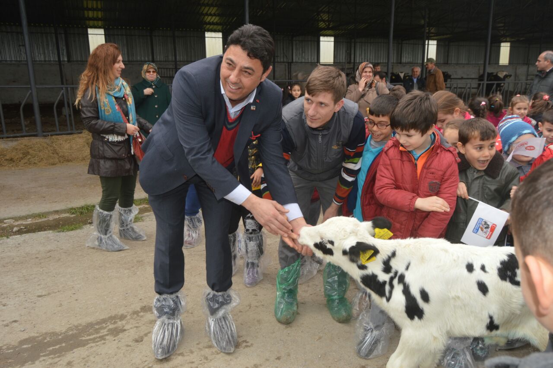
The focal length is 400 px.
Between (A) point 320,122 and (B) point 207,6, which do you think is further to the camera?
(B) point 207,6

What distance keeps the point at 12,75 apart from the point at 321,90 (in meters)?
23.1

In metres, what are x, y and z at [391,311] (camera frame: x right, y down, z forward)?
(0.67, 0.74, 2.32)

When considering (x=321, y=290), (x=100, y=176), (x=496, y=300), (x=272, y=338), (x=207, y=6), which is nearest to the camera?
(x=496, y=300)

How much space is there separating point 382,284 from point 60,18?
2456 cm

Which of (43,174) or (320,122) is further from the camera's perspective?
(43,174)

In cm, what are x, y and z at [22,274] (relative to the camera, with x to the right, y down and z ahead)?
(-235, 84, 369)

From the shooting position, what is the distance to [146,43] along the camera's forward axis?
25.3 m

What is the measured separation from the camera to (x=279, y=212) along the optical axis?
256 centimetres

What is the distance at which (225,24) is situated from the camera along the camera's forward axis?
25641 millimetres

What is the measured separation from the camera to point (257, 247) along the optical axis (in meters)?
3.70

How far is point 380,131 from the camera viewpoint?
3.11 metres

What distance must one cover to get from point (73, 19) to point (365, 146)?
78.0ft

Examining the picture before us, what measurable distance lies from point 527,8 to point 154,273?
33.1 m

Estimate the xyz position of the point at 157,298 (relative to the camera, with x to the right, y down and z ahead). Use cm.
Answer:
(-82, 79, 275)

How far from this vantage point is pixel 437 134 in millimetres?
2744

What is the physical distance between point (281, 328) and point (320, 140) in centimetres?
142

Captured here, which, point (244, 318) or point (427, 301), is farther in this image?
point (244, 318)

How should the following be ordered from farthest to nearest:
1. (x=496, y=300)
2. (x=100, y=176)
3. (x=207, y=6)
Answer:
(x=207, y=6) > (x=100, y=176) > (x=496, y=300)

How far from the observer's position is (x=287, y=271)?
309 centimetres

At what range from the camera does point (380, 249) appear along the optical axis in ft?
7.74

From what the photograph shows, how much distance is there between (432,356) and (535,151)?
1890 millimetres

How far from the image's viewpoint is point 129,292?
3387 millimetres
